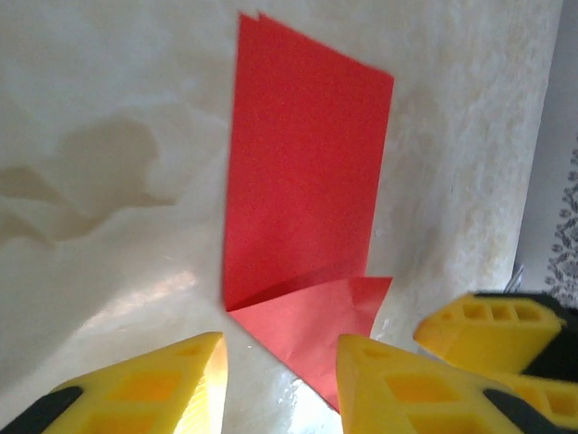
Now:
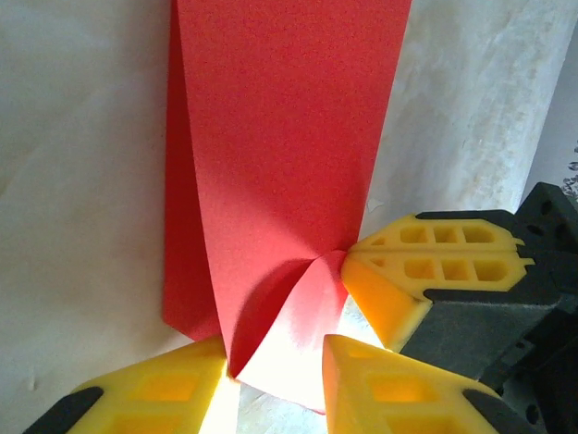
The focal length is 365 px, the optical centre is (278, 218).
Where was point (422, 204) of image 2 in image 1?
[419, 236]
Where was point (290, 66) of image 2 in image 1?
[321, 134]
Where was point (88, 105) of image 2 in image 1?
[218, 156]
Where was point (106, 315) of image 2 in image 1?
[212, 284]
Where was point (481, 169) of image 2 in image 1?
[471, 212]
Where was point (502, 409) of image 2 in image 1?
on the gripper
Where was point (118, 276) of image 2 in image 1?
[221, 259]
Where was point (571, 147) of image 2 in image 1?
[560, 197]
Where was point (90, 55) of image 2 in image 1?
[221, 131]
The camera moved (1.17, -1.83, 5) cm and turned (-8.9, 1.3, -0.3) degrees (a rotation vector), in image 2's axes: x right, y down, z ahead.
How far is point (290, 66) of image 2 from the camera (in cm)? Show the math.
Match in image 1: (321, 134)
Lens distortion: small
Corrected for the turn = (321, 134) rotated by (8.9, -1.3, 0.3) degrees = (315, 72)
Shift in x = 315 - 290 = 25 px
Pixels from centre = 315 - 278 = 37 px
Depth = (focal length * move right - pixels from centre * move ahead) / shift = (365 * 1.17 - 37 * 5) / 25 = (427.05 - 185) / 25 = 242.05 / 25 = 9.7 cm
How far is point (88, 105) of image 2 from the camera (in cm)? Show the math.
Match in image 1: (218, 156)
Lens distortion: small
Corrected for the turn = (218, 156) rotated by (8.9, -1.3, 0.3) degrees = (207, 95)
Shift in x = 207 - 88 = 119 px
Pixels from centre = 207 - 278 = -71 px
Depth = (focal length * move right - pixels from centre * move ahead) / shift = (365 * 1.17 - (-71) * 5) / 119 = (427.05 - (-355)) / 119 = 782.05 / 119 = 6.6 cm
